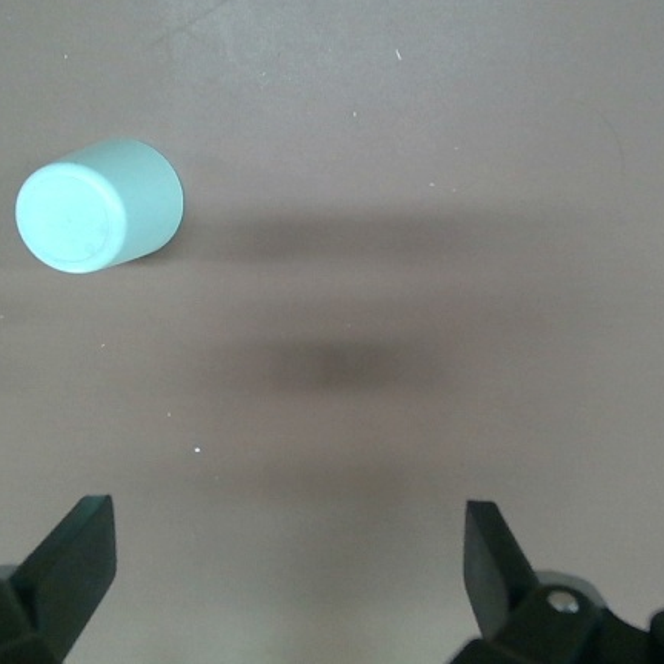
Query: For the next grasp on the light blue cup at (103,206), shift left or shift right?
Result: left
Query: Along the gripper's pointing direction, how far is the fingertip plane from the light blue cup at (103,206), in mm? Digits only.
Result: 143
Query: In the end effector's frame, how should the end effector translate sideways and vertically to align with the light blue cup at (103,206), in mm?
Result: 102 left / 89 up
